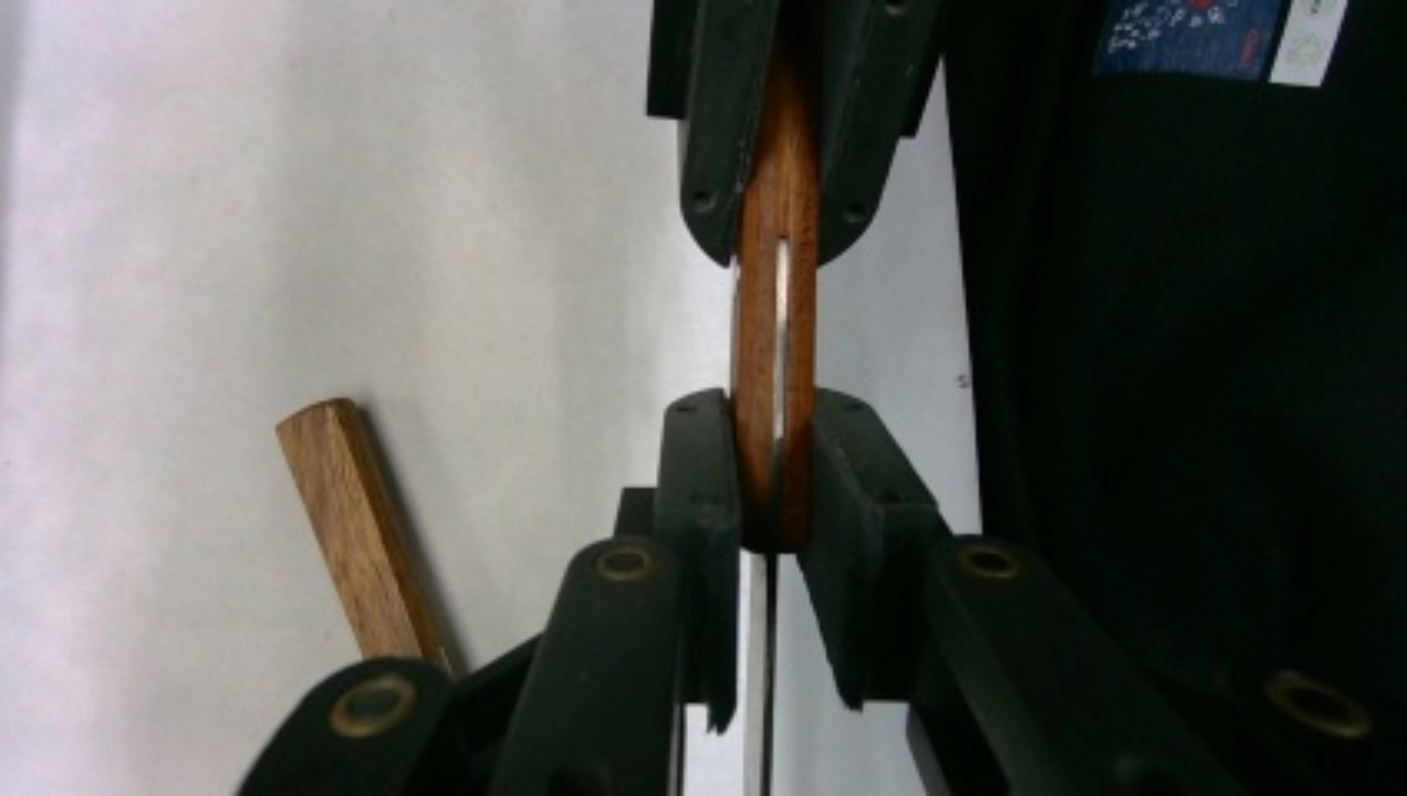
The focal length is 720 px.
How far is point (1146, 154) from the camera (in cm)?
20.1
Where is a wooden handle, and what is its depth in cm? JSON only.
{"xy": [323, 439], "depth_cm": 14.9}
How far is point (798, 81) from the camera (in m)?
0.09
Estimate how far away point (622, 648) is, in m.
0.06
